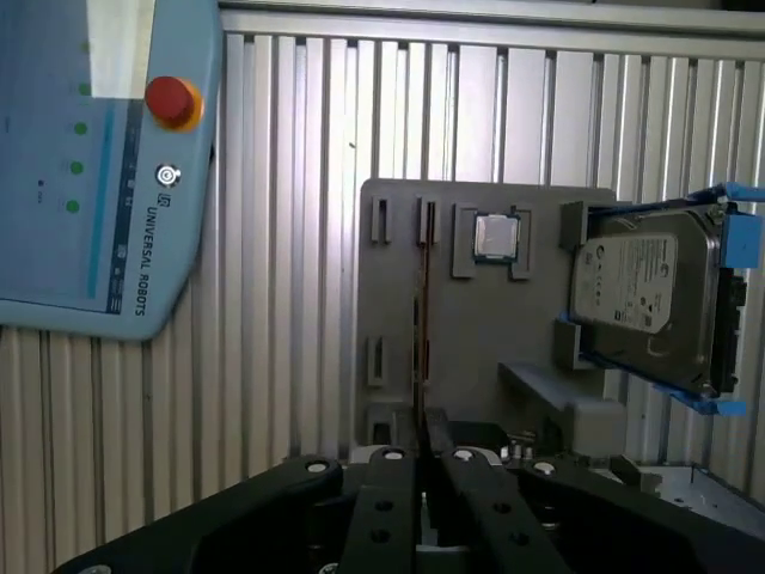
Question: Gust hitting the gray holder plate at (526,336) on its centre-facing side: would it move right or left in the photo?
Answer: Right.

Question: If you cropped inward from the right edge of this photo, which would be cut off first, the CPU chip at (496,237) or the light blue teach pendant?
Answer: The CPU chip.

Question: Would pushing the light blue teach pendant to the left, as seen from the camera, move it toward the CPU chip at (496,237)?
Answer: No.

Question: From the camera's view, is it untrue that the red button at (171,101) is not to the right of the silver hard drive?
Answer: No.

Question: Splitting the photo down the middle, which half would be wrong to throw away if the silver hard drive is needed, right or left?
Answer: Right.

Question: Suppose a tracker confused the two and placed the red button at (171,101) at the ram's location. In the image, is its error toward the right or left?
Answer: Right.

